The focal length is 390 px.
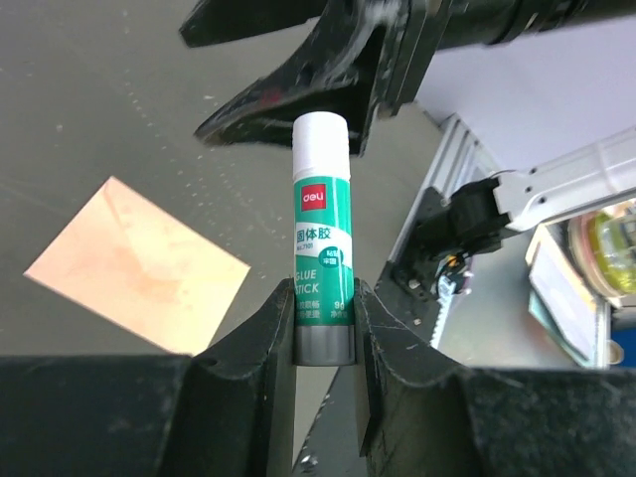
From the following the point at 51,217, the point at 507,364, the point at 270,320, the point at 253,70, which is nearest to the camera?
the point at 270,320

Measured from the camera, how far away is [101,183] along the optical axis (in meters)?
0.360

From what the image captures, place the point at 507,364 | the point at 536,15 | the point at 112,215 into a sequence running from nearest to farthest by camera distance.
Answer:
the point at 536,15 → the point at 112,215 → the point at 507,364

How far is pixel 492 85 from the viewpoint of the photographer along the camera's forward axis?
0.700 m

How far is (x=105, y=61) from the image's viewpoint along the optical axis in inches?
15.62

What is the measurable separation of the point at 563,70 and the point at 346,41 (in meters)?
0.675

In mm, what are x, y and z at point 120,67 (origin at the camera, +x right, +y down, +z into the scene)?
(-213, -181, 404)

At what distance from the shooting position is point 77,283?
0.325 meters

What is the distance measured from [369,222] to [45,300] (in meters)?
0.381

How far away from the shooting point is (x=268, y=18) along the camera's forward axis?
195 millimetres

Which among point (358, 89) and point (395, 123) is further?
point (395, 123)

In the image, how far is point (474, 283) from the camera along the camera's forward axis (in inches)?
25.35

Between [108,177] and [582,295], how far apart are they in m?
0.920

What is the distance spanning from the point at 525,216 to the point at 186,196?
1.236 feet

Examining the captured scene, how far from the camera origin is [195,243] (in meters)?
0.394

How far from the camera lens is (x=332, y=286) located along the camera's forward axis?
4.71 inches

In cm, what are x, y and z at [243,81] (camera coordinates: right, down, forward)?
(-10.1, -20.0, 49.2)

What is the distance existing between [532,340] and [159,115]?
0.685 m

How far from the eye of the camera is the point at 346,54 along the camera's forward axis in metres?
0.127

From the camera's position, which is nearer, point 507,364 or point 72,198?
point 72,198

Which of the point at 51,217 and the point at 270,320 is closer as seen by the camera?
the point at 270,320

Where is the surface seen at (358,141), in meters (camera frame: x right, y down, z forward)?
(0.017, -0.046, 0.183)

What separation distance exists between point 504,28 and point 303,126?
0.311ft
